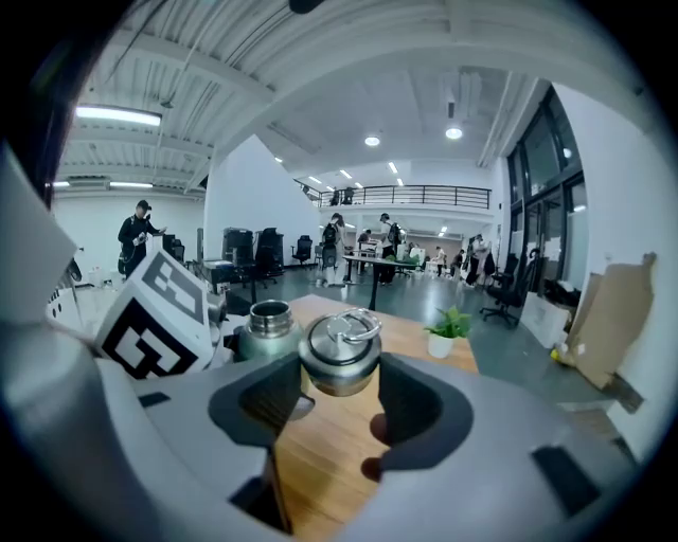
the point at (311,415) observed depth - 23 cm.
